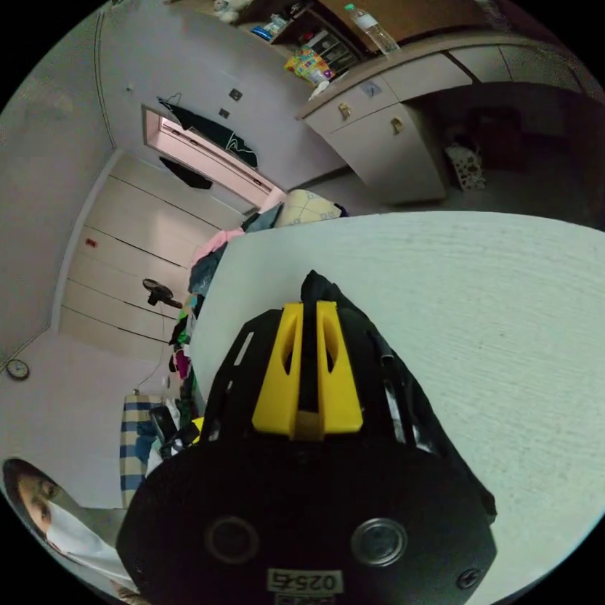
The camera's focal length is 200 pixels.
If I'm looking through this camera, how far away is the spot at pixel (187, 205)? about 265.4 cm
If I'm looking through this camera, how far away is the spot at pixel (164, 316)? about 289.8 cm
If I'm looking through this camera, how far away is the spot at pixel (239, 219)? about 319.6 cm
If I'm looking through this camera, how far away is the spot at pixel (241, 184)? about 253.1 cm
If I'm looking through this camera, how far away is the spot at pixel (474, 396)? about 9.7 cm
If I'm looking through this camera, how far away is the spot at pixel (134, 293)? about 252.3 cm
